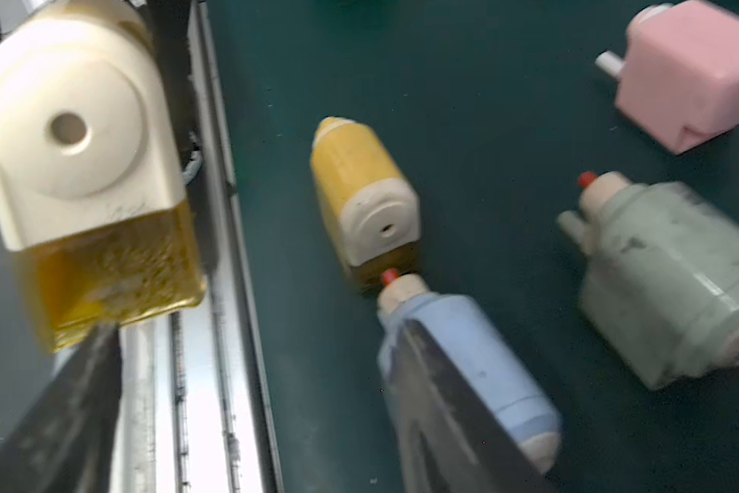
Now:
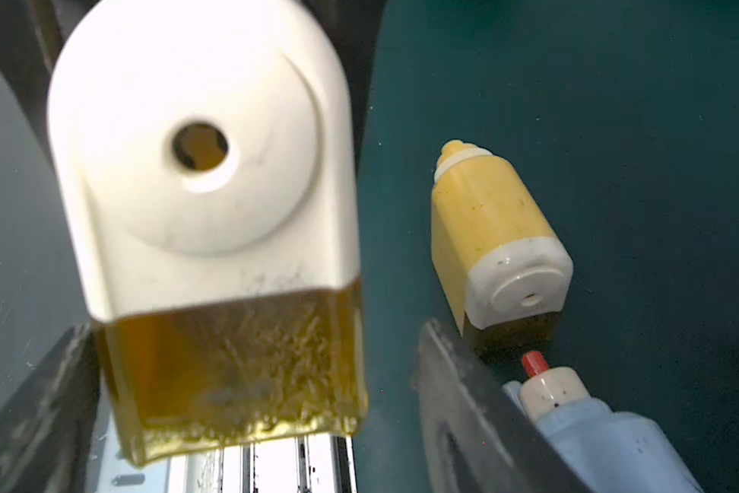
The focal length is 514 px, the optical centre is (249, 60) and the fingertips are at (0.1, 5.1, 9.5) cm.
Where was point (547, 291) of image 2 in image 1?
[399, 222]
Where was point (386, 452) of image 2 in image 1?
[296, 387]
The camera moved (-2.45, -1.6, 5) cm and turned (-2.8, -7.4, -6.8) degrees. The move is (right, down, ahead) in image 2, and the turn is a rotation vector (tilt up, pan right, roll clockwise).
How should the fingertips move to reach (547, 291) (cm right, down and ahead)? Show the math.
Same point in image 1: (399, 222)
Lens distortion: small
Corrected for the turn = (399, 222) rotated by (2.8, 7.4, 6.8) degrees = (451, 222)
Parallax in x = 451 - 547 = -96 px
Pixels from centre = 451 - 249 = 202 px
Depth = (focal length * move right - pixels from centre * move ahead) / parallax = (514 * (-2.45) - 202 * 5) / (-96) = (-1259.3 - 1010) / (-96) = -2269.3 / (-96) = 23.6 cm
Right of the camera: about 13.6 cm
Down from the camera: about 9.9 cm
From the fingertips = (right, down, depth) - fingertips = (13.6, 9.9, 23.6) - (0.1, 5.1, 9.5) = (13.5, 4.8, 14.1) cm
Would closing now pinch that exact spot? no
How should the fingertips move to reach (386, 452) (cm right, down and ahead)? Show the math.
Same point in image 1: (296, 387)
Lens distortion: small
Corrected for the turn = (296, 387) rotated by (2.8, 7.4, 6.8) degrees = (324, 364)
Parallax in y = 364 - 452 = -88 px
Pixels from centre = 364 - 60 = 304 px
Depth = (focal length * move down - pixels from centre * move ahead) / parallax = (514 * (-1.6) - 304 * 5) / (-88) = (-822.4 - 1520) / (-88) = -2342.4 / (-88) = 26.6 cm
Right of the camera: about 7.0 cm
Down from the camera: about 19.0 cm
From the fingertips = (right, down, depth) - fingertips = (7.0, 19.0, 26.6) - (0.1, 5.1, 9.5) = (6.9, 13.9, 17.1) cm
Would closing now pinch that exact spot? no
